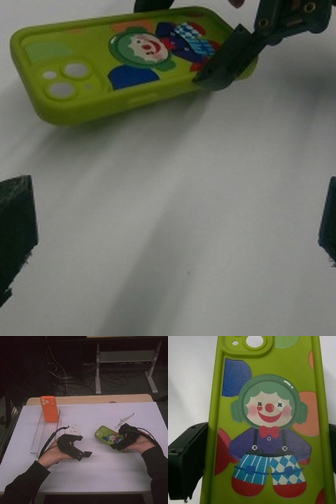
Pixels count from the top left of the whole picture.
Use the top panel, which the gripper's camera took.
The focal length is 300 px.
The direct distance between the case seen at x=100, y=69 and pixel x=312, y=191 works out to 17 centimetres.
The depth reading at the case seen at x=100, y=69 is 17 centimetres.
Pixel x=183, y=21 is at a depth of 22 centimetres.
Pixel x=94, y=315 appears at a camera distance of 15 centimetres.
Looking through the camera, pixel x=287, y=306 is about 18 centimetres away.
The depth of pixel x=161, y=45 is 19 centimetres.
